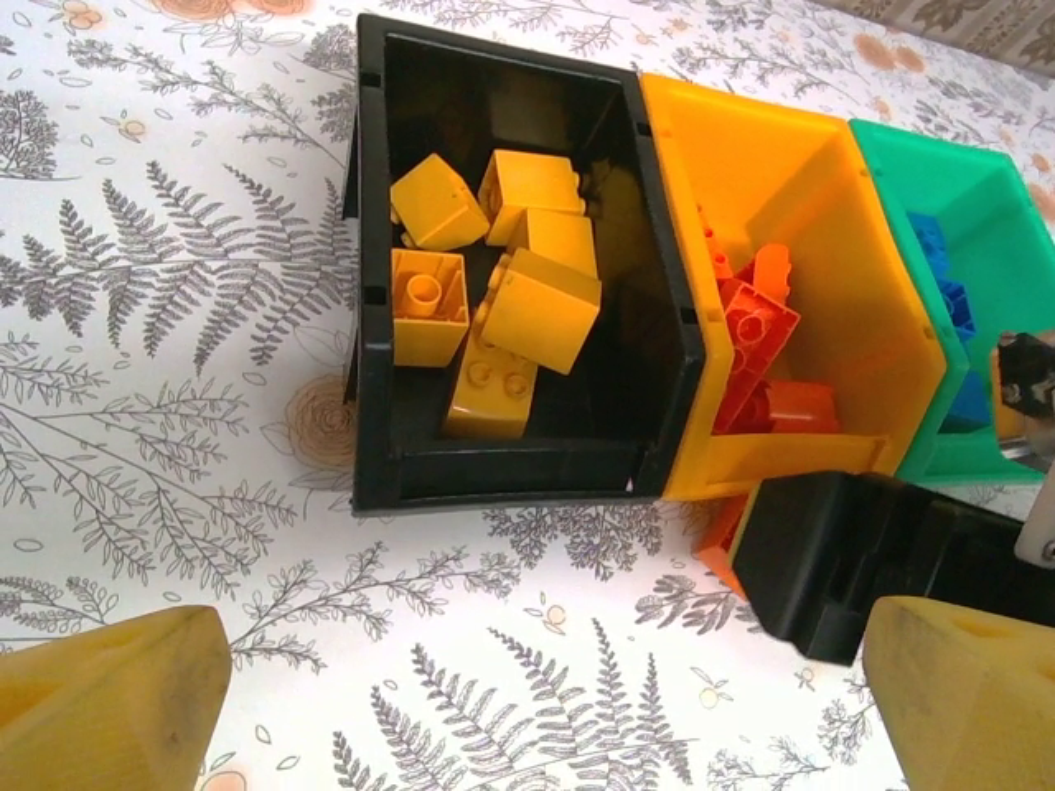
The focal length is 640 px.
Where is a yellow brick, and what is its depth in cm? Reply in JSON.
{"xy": [437, 210], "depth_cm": 28.1}
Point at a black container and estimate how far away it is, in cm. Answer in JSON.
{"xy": [459, 98], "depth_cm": 26.9}
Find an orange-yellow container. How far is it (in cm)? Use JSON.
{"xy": [775, 173], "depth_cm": 33.4}
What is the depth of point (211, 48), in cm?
30.8
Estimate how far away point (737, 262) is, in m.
0.364
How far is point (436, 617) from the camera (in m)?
0.241
